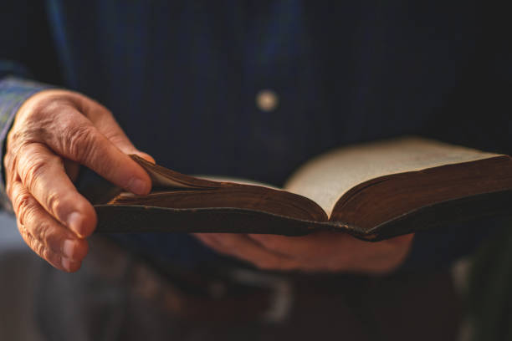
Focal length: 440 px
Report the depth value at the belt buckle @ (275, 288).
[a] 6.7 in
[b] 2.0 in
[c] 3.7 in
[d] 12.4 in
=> d
